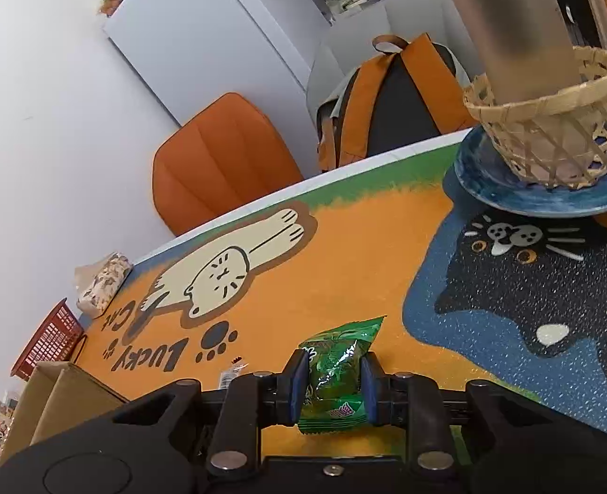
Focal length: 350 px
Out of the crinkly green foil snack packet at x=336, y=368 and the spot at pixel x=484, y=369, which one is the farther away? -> The spot at pixel x=484, y=369.
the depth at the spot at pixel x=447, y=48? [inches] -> 20.4 in.
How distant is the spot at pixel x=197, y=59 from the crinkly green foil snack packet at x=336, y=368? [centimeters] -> 113.1 cm.
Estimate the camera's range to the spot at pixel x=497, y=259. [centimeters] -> 19.2 cm.
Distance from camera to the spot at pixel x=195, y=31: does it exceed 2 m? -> No.
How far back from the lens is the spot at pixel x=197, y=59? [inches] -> 38.6 in.
